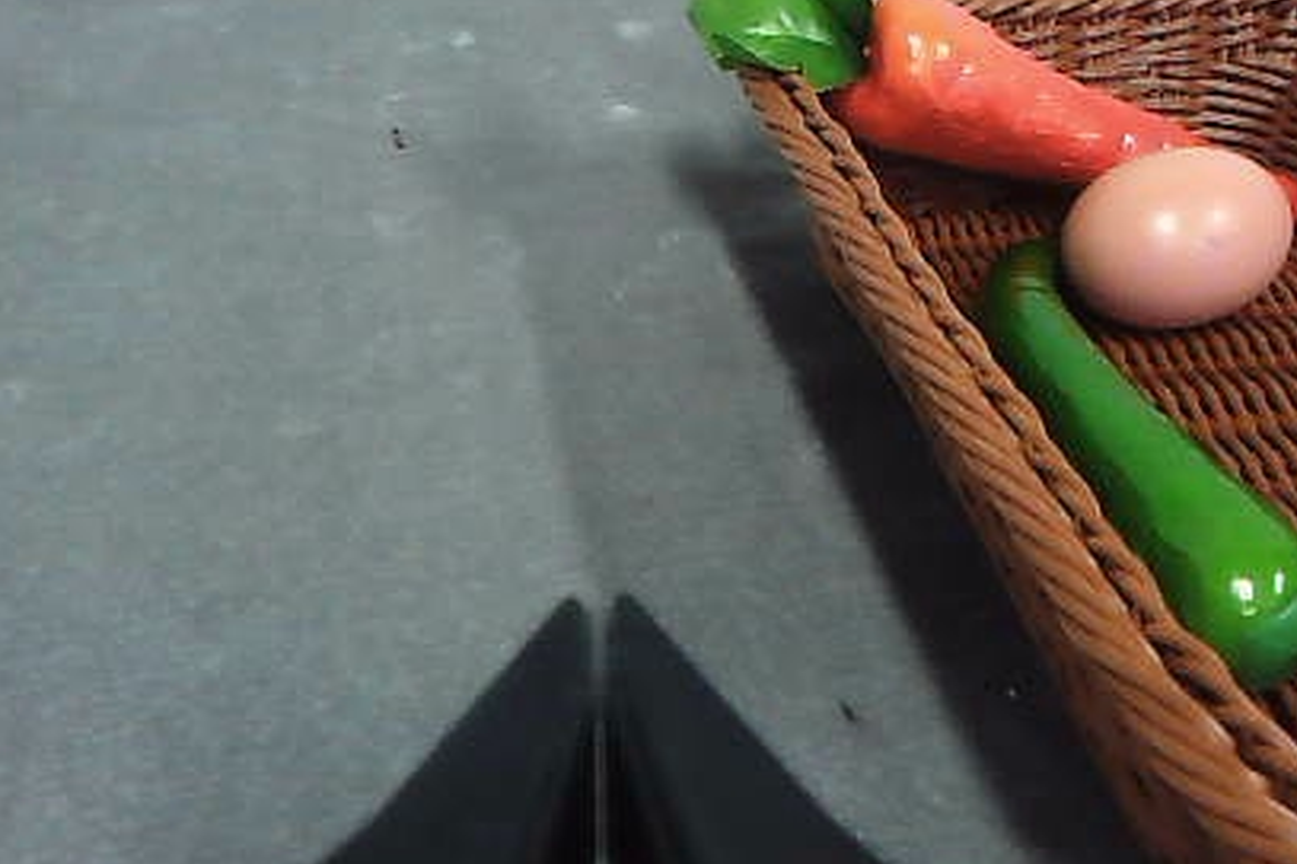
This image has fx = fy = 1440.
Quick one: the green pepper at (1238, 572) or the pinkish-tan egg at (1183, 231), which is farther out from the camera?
The pinkish-tan egg.
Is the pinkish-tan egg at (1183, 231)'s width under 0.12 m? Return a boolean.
True
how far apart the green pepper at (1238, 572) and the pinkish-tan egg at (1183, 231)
0.116 m.
